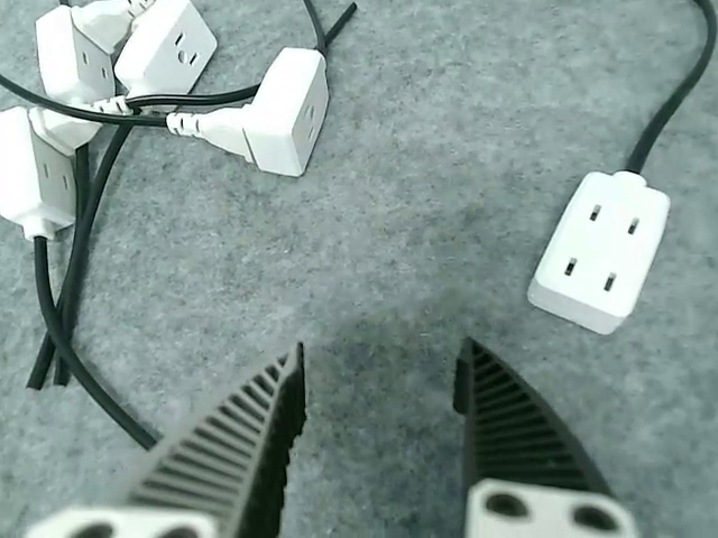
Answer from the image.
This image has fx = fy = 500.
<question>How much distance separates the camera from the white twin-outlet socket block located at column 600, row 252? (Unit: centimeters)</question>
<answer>15.9</answer>
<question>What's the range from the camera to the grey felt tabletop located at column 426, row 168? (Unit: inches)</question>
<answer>8.2</answer>
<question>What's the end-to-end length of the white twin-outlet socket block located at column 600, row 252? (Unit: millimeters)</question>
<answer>56</answer>
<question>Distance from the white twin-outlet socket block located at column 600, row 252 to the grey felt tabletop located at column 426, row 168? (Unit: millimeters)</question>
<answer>78</answer>
